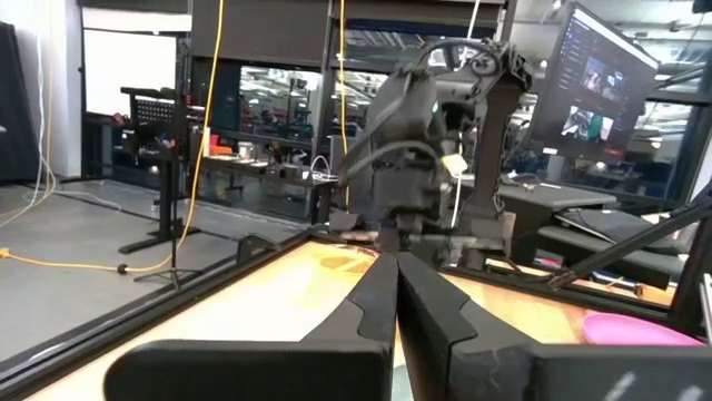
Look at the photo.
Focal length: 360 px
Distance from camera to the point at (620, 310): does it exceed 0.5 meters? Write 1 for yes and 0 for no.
1

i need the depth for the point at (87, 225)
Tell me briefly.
Estimated at 3.08 meters.

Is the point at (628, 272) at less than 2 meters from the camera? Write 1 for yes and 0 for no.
1

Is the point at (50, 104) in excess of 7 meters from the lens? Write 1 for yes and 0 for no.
0

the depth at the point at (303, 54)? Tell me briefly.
About 3.23 meters from the camera.

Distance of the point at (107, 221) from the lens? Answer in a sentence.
It's 3.23 meters away.

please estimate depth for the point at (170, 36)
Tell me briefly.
Somewhere near 3.63 meters.

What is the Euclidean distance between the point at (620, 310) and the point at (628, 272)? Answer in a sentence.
The distance is about 0.20 meters.

